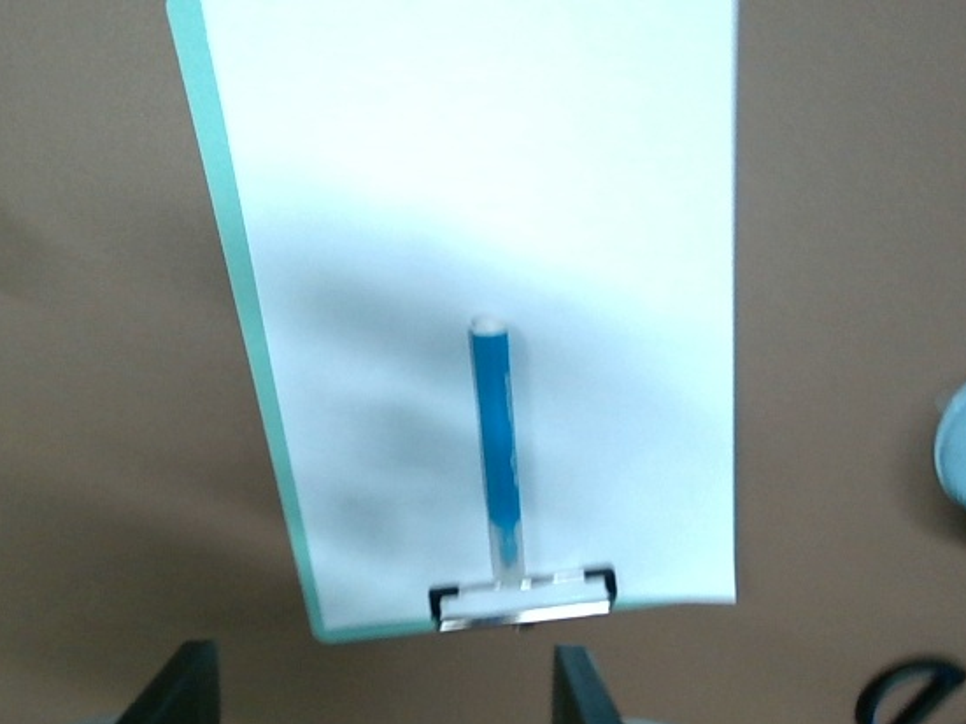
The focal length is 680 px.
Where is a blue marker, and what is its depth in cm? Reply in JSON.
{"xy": [488, 332], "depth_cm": 30.9}
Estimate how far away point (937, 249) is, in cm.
29.9
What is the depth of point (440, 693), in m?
0.376
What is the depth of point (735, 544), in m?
0.345
